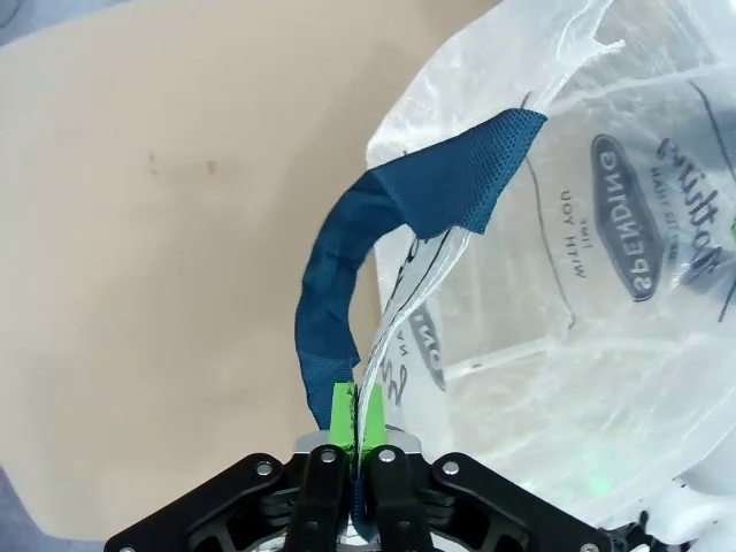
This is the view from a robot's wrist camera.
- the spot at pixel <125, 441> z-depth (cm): 36.0
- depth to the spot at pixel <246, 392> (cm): 38.4
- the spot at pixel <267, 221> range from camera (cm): 36.4
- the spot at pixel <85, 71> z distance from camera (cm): 29.5
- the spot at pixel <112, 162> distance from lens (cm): 31.8
